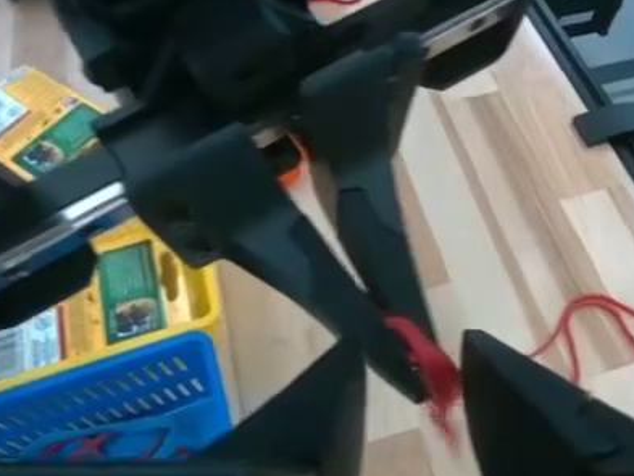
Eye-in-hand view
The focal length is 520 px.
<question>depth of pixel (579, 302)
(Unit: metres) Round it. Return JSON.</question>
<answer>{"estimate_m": 0.29}</answer>
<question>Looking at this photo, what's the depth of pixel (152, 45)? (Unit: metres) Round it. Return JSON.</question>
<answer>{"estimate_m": 0.13}</answer>
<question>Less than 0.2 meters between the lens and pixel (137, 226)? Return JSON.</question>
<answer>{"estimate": false}</answer>
